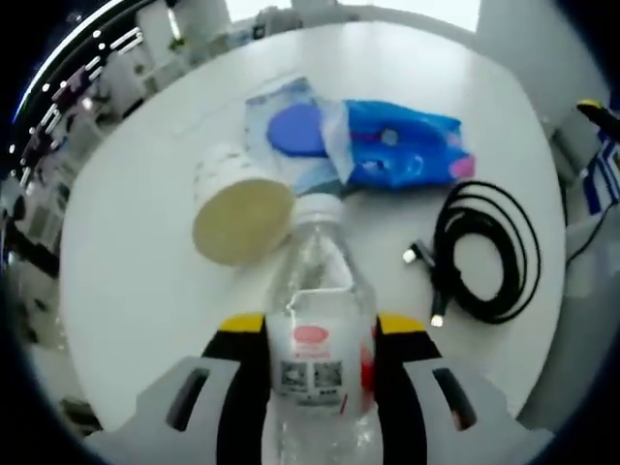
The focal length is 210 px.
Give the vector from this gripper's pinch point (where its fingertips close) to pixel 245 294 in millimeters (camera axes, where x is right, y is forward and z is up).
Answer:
(-51, 18, 0)

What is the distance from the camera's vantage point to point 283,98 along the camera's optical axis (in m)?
0.240

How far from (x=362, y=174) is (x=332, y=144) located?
0.110ft

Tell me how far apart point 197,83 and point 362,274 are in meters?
0.662

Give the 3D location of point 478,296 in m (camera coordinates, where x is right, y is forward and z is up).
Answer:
(0.129, 0.121, -0.056)

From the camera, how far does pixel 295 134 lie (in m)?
0.201

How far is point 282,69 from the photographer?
0.356m

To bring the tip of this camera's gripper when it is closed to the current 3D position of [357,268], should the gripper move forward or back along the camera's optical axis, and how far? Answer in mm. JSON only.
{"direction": "forward", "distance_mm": 21}

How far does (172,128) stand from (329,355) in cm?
43.1

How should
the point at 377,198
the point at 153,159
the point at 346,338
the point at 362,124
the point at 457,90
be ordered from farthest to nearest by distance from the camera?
the point at 457,90
the point at 153,159
the point at 377,198
the point at 362,124
the point at 346,338

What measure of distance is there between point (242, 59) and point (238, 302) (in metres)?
0.717

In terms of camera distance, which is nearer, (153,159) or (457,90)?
(153,159)

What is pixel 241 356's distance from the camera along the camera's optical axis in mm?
65

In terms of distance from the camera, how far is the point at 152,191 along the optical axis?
0.693ft

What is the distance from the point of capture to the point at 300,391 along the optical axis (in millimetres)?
64

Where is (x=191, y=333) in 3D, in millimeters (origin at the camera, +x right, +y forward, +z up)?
(-103, 128, -87)

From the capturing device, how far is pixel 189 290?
0.146m

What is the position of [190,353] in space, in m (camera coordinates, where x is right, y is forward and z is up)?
(-0.103, 0.120, -0.102)

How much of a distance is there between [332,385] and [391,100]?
33.3 cm

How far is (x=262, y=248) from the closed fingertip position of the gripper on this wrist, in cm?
5.6

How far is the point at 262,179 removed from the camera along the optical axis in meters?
0.111

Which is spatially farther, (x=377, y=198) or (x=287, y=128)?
(x=287, y=128)

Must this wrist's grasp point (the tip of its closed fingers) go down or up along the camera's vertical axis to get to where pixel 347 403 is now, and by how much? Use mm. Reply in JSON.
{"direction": "down", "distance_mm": 25}

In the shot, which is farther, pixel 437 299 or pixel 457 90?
pixel 457 90

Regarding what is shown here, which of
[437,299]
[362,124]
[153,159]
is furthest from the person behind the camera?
[153,159]

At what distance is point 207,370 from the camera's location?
0.177ft

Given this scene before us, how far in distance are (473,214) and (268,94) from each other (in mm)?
296
